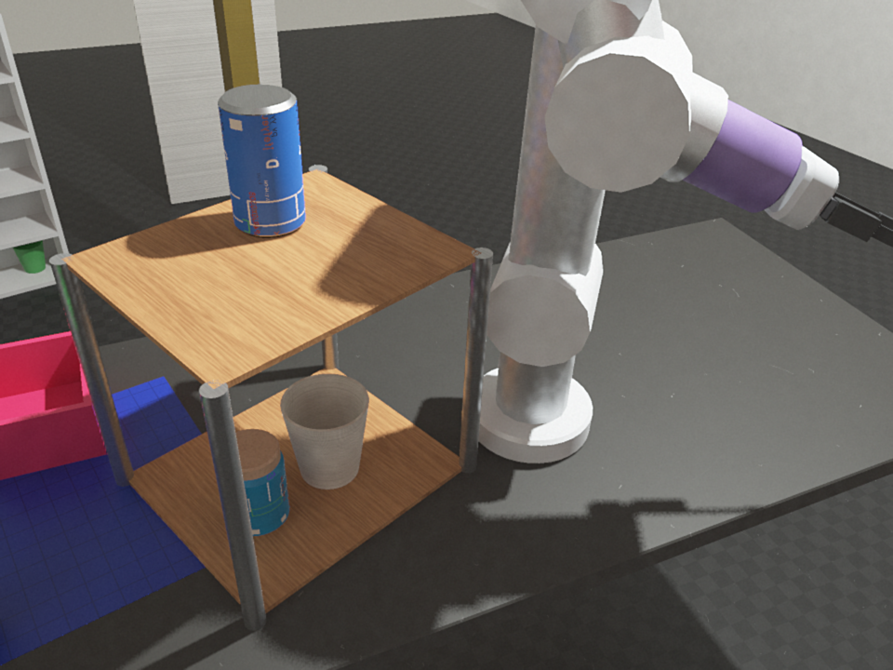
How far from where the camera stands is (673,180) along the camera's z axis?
0.662m

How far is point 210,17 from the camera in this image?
2760 millimetres

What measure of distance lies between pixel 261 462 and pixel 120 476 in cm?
19.6

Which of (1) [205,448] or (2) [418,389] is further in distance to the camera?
(2) [418,389]

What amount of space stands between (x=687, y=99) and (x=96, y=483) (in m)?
0.690

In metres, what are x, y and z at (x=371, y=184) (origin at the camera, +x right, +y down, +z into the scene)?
(-0.307, -0.615, 3.275)

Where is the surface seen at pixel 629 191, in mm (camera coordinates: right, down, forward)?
(756, -595, 3307)

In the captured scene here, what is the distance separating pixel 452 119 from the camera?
3.883 m

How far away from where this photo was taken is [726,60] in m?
4.113

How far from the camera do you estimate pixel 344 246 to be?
2.377 feet

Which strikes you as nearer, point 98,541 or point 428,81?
point 98,541

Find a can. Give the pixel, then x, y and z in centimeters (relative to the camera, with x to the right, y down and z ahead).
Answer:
(263, 159), at (-15.6, -15.0, 68.3)

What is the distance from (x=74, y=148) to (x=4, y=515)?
3.064 metres

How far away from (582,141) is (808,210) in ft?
0.639

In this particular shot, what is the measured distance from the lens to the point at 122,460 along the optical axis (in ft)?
2.703

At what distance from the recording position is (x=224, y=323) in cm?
62.2

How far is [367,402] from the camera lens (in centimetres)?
81.2

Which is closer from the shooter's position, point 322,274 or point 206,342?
point 206,342
